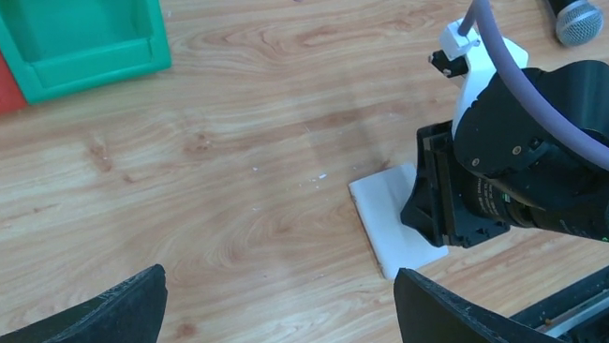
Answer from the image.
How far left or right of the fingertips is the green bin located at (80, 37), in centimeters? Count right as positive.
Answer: -18.3
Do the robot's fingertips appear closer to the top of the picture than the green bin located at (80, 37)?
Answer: nope
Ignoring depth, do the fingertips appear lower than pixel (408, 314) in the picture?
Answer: nope
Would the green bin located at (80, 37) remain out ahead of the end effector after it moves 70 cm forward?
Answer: nope
